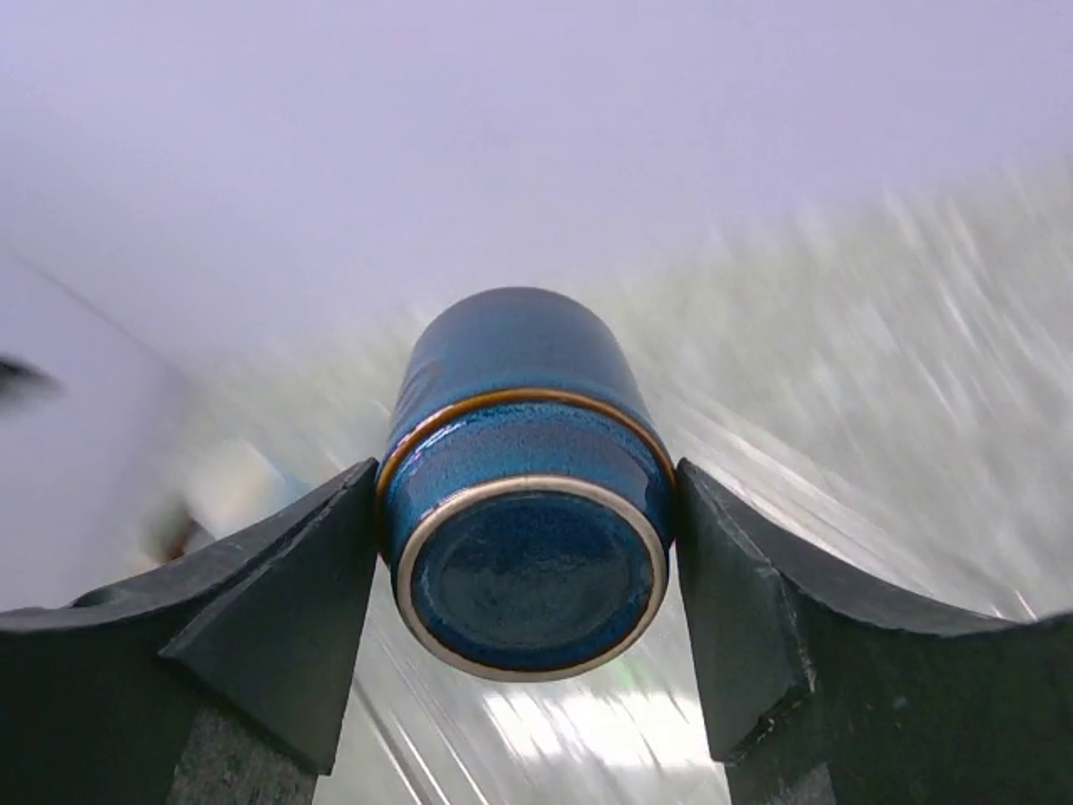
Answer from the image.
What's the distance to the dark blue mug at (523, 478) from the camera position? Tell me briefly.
Maybe 114 mm.
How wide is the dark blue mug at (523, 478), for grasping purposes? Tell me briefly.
59 mm or so.
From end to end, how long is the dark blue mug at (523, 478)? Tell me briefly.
About 93 mm.
